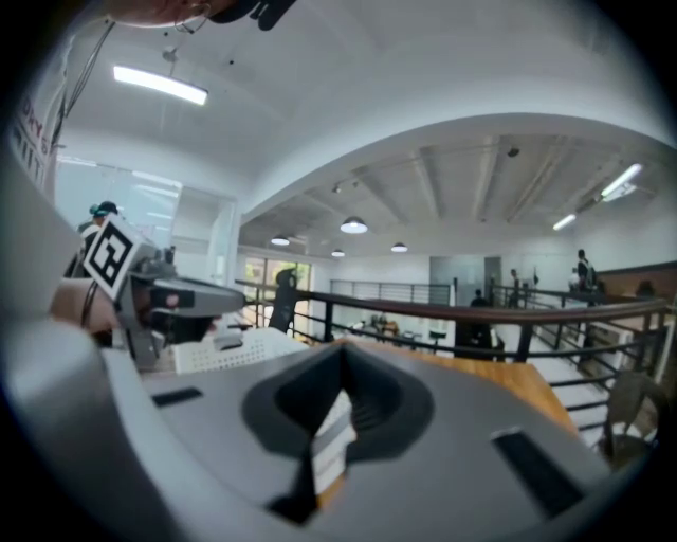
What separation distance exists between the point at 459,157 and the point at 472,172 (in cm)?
67.4

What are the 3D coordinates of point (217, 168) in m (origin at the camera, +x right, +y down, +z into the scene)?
(-2.121, -1.647, 2.014)

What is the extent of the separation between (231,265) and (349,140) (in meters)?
2.475

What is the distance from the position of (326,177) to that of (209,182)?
2.091m

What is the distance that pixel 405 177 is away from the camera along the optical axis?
3.658 m

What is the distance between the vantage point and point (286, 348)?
14.76 inches

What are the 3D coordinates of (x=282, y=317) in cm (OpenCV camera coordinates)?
(-47.4, 40.0, 117.7)

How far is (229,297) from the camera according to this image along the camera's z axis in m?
0.155

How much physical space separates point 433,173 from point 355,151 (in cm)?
331.6

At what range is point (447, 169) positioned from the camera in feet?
9.969

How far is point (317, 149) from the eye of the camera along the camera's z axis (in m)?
1.441

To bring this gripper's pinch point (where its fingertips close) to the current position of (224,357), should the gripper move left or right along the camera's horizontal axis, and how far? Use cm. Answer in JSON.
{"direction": "left", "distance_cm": 28.1}

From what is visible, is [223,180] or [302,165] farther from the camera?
[223,180]

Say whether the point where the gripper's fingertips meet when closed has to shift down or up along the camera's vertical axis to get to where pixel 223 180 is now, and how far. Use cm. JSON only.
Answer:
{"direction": "up", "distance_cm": 151.3}

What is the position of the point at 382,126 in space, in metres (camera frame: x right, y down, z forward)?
(0.310, -1.101, 0.992)

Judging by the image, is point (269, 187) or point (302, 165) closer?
point (302, 165)

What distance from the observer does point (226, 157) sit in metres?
2.111

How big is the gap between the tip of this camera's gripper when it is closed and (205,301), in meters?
0.142

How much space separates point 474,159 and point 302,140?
3496mm

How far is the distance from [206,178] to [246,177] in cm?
73.3

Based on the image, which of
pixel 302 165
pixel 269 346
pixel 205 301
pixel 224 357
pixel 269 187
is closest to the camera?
pixel 205 301

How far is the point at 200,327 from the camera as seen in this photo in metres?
0.153

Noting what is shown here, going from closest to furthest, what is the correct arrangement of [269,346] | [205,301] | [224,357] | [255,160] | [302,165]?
[205,301]
[224,357]
[269,346]
[302,165]
[255,160]

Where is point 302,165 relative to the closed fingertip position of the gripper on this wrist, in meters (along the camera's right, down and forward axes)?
(-0.448, -1.170, 1.455)

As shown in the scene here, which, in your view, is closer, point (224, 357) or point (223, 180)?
point (224, 357)

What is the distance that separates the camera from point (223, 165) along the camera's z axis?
2.094m

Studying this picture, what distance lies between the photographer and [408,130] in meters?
0.856
